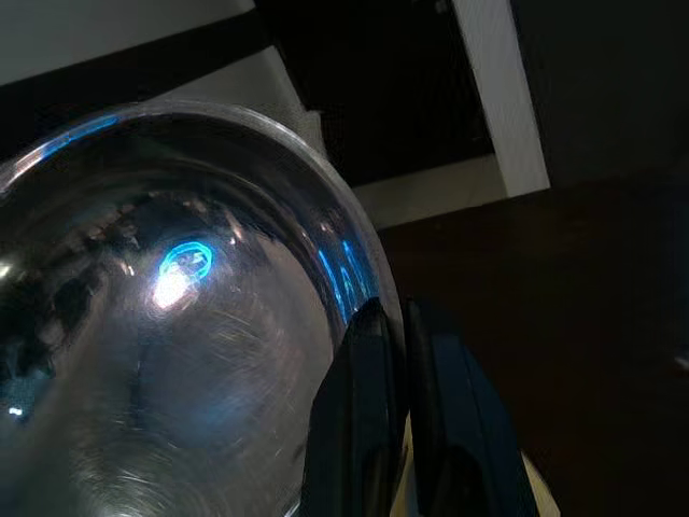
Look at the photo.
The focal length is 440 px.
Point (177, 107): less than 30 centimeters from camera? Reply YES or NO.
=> YES.
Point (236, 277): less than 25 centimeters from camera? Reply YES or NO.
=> YES.
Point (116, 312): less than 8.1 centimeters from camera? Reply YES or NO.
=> NO.
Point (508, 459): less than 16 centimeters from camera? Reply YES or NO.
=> YES.
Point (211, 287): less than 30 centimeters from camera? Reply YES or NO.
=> YES.
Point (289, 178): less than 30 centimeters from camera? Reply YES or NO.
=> YES.
